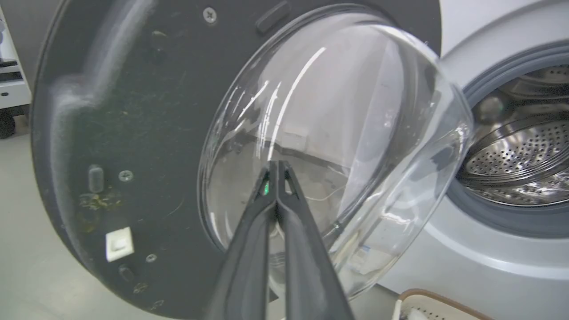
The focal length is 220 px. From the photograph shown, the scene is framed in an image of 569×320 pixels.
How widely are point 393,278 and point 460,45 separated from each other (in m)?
0.56

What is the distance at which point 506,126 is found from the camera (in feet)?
2.01

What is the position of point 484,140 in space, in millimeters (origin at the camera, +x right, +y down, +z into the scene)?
(638, -48, 660)

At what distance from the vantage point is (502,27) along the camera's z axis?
0.30 metres

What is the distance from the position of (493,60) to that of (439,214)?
12.12 inches

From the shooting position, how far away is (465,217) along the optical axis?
0.43 metres

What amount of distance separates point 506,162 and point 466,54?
0.51m

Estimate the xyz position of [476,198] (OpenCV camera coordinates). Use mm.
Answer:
(385, 86, 416)

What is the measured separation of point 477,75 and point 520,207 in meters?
0.27

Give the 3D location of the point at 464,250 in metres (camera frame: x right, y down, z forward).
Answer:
(0.391, 0.205, 0.450)

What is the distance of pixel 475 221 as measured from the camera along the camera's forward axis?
0.43 m

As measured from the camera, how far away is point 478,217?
42.3 cm

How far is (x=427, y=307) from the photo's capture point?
0.43 m

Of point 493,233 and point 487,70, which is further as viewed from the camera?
point 493,233

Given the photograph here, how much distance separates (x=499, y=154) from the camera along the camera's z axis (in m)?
0.64

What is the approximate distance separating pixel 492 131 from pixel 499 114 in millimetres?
54

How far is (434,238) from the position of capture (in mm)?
473

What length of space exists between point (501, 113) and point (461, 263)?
46.8 cm

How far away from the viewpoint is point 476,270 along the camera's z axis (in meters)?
0.45
